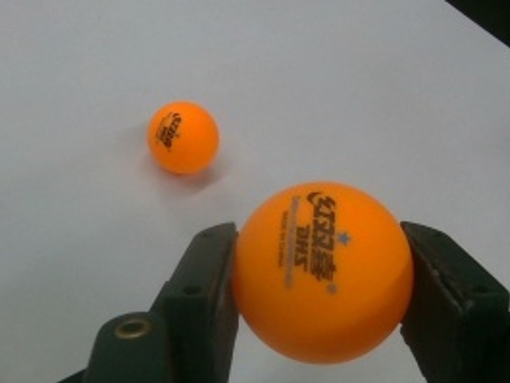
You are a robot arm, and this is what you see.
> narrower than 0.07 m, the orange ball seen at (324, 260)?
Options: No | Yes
Yes
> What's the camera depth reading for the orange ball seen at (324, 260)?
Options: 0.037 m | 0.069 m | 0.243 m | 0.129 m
0.069 m
